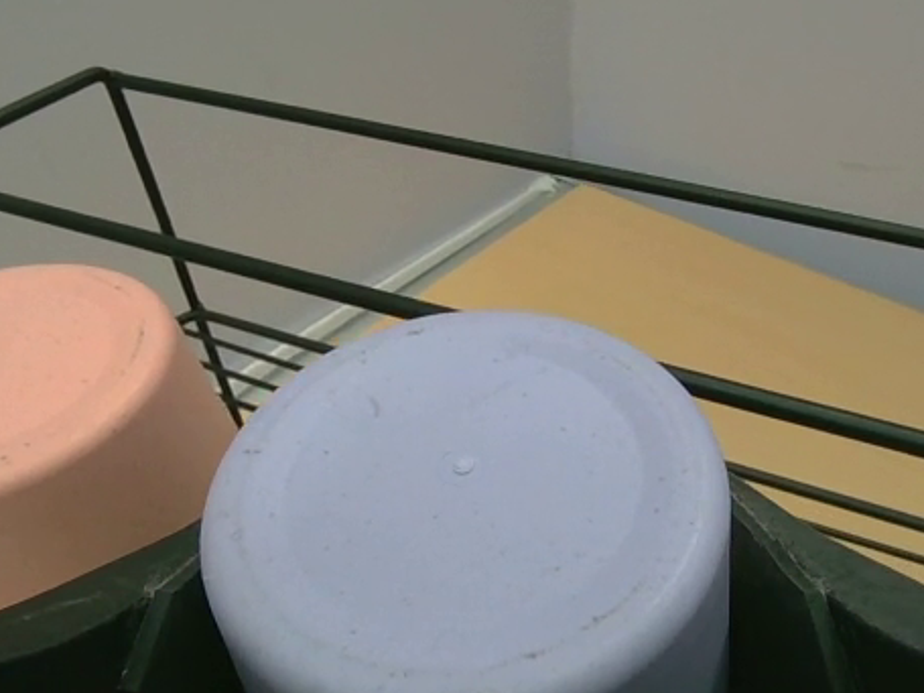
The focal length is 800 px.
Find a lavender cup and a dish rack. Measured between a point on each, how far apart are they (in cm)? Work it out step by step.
Lavender cup: pixel (464, 549), depth ~ 8.7 cm
Dish rack: pixel (900, 435), depth ~ 15.0 cm
Offset in the image plane ~ 7.7 cm
Depth offset = 15.0 - 8.7 = 6.3 cm
Distance = sqrt(offset in the image plane**2 + depth offset**2) = sqrt(7.7**2 + 6.3**2) = 9.9 cm
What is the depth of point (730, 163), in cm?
64.4
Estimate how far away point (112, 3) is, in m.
0.375
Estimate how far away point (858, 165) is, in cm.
57.7
